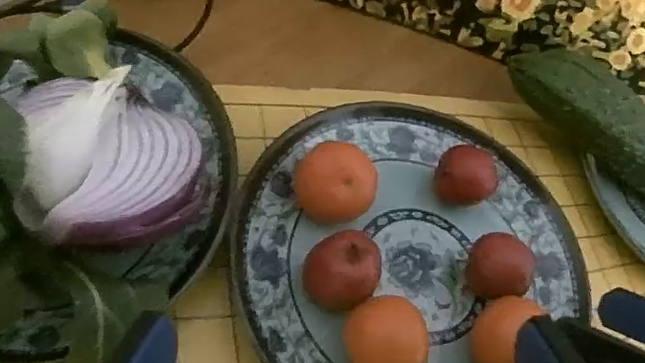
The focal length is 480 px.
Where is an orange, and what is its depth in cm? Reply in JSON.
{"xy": [334, 178], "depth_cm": 19.4}
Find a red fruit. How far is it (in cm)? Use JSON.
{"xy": [343, 266], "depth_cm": 17.5}
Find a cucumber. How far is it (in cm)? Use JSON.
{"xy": [596, 110], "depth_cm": 25.7}
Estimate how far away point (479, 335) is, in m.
0.185
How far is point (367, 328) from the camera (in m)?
0.165
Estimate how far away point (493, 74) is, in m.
0.337
